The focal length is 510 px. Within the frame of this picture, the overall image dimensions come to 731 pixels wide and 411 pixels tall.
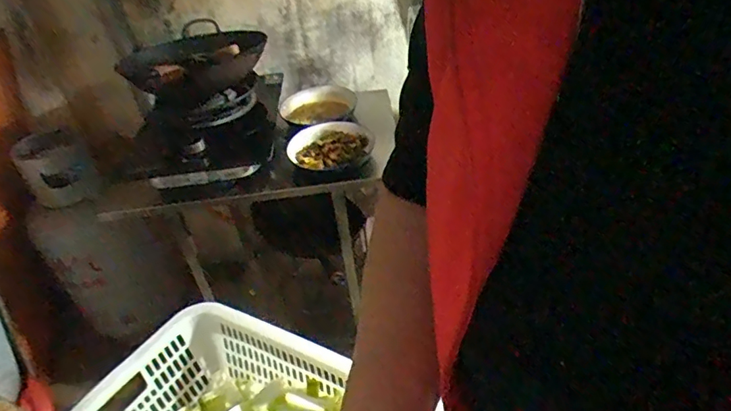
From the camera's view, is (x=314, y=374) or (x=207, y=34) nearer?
(x=314, y=374)

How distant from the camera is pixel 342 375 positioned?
775 mm

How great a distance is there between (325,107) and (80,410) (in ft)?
3.004

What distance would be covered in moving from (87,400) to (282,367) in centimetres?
28.7

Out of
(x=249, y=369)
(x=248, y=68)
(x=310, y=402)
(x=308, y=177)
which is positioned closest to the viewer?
(x=310, y=402)

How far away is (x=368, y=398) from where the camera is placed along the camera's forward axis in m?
0.312

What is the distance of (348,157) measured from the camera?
3.754 ft

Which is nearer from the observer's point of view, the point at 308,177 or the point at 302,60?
the point at 308,177

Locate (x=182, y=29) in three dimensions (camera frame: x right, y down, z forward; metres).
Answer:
(-0.434, -0.417, 1.220)

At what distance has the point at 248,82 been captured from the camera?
1220 millimetres

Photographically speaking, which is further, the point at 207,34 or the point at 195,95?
the point at 207,34

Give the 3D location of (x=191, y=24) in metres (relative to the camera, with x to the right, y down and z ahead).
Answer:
(-0.422, -0.438, 1.244)

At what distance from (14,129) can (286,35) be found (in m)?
0.721

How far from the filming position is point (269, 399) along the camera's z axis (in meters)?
0.808

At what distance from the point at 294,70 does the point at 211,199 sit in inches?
18.13

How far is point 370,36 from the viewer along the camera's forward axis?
4.401 ft

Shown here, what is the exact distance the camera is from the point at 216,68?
3.652ft

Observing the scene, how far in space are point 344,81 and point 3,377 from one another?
1.198m

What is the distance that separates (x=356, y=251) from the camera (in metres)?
1.245

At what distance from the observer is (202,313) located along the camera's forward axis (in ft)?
2.893

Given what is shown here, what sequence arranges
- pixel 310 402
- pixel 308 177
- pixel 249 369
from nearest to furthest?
1. pixel 310 402
2. pixel 249 369
3. pixel 308 177

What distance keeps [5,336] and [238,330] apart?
0.850 metres

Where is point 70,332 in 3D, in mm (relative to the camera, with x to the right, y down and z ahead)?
(-783, 337, 1364)
